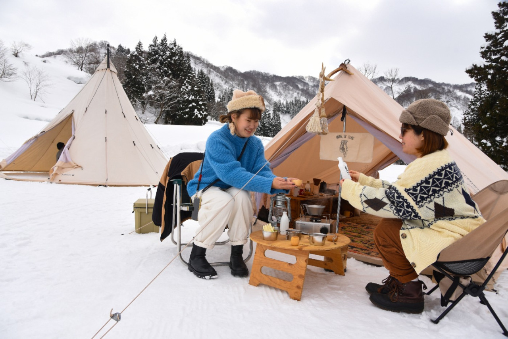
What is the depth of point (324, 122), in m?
2.91
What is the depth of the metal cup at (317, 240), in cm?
200.2
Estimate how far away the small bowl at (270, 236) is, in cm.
210.4
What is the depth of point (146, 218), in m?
3.43
